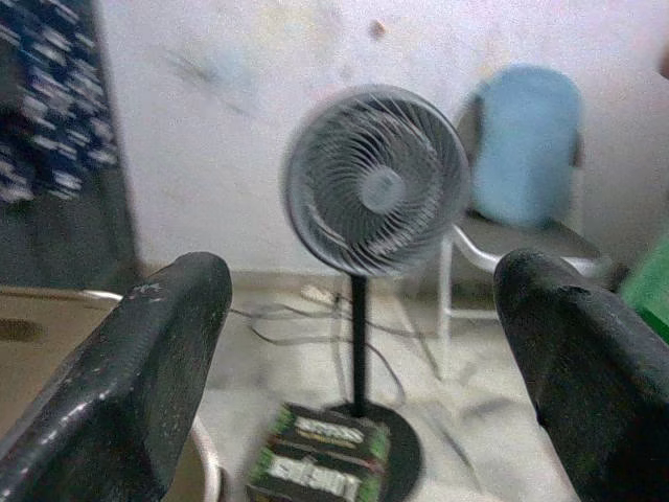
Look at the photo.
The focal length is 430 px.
Depth comparison of the point at column 204, row 361 and the fan located at column 376, row 183: the farther is the fan located at column 376, row 183.
Depth comparison of the point at column 470, row 454 and the point at column 111, row 339: the farther is the point at column 470, row 454.
Depth comparison of the point at column 466, row 405 and the point at column 427, row 131: the farther is the point at column 466, row 405.
Depth comparison of the point at column 570, row 310 and the point at column 400, row 407: the farther is the point at column 400, row 407.
The real-world distance between the fan located at column 376, row 183 and the point at column 466, row 405 is approximately 75.4 centimeters.
